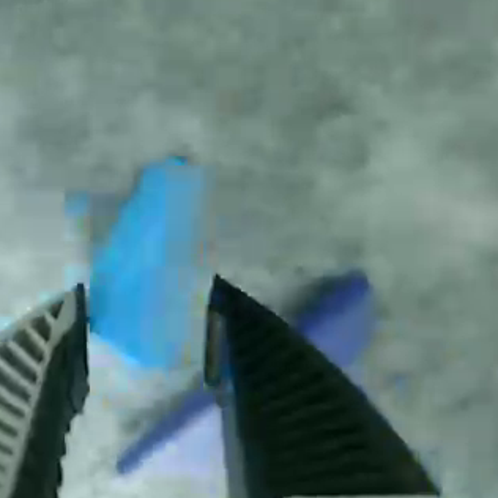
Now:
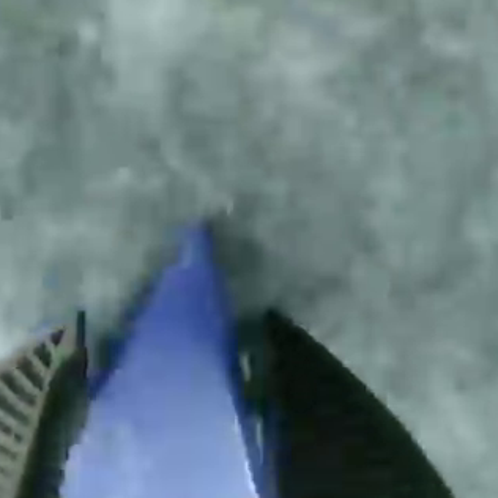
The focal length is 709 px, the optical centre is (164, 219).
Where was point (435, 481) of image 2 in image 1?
on the gripper
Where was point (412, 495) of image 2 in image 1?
on the gripper
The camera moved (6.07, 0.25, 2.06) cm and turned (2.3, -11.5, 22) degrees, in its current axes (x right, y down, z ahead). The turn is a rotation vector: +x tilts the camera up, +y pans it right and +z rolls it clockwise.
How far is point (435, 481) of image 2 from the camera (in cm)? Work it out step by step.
Match in image 1: it moves with the camera, so can't triangulate
Estimated depth ≈ 8.5 cm
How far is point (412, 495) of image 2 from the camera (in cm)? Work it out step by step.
Match in image 1: it moves with the camera, so can't triangulate
Estimated depth ≈ 8.2 cm
